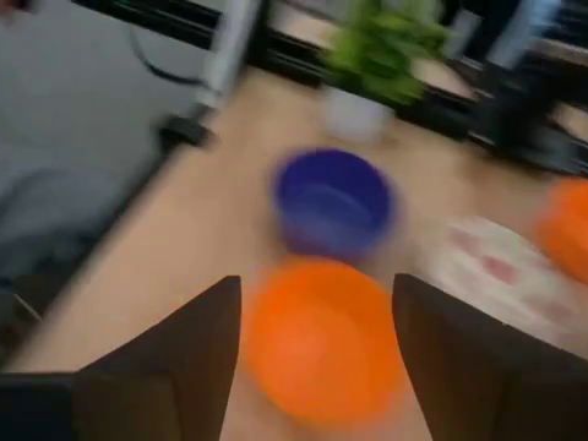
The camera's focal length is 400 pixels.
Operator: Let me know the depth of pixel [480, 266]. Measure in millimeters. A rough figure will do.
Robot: It's about 366mm away.
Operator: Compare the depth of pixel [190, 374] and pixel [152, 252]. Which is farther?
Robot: Pixel [152, 252] is the farther one.
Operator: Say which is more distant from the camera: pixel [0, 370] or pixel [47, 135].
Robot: Probably pixel [47, 135].
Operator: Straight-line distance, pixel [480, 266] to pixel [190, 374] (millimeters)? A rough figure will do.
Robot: About 357mm, straight-line.
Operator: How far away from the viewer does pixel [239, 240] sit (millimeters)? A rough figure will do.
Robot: That's 354mm.
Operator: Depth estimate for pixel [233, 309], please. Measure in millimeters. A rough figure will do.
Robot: The depth is 88mm.
